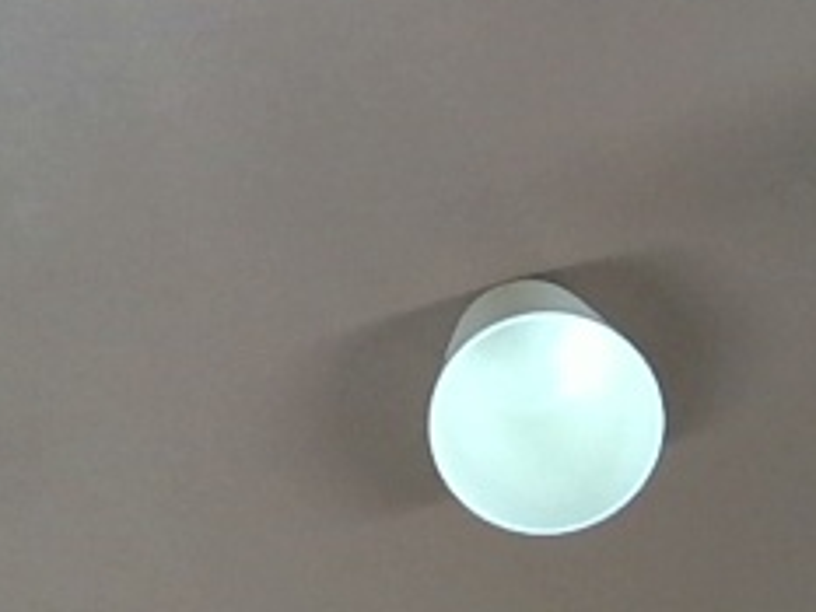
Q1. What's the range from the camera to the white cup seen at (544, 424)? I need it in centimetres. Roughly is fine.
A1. 44 centimetres from the camera.

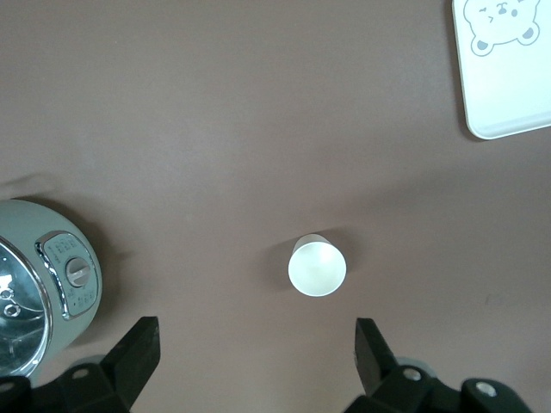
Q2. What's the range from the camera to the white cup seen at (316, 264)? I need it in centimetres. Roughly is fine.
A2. 44 centimetres from the camera.

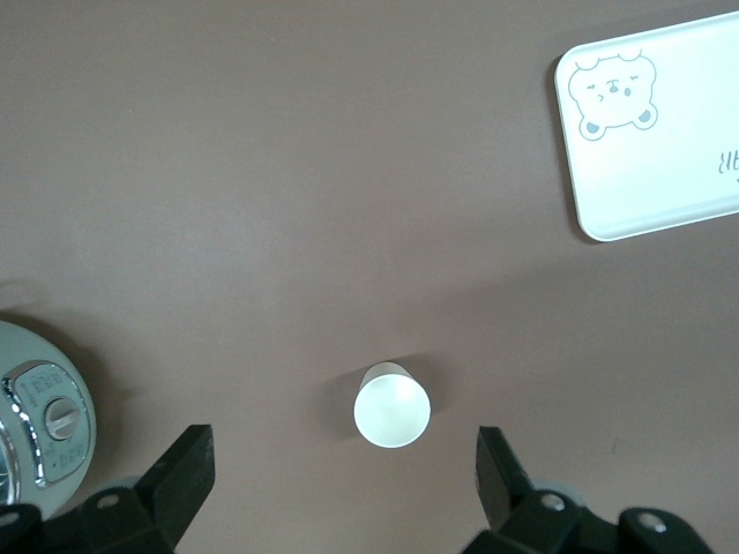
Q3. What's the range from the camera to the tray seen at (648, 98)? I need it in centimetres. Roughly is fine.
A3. 51 centimetres from the camera.

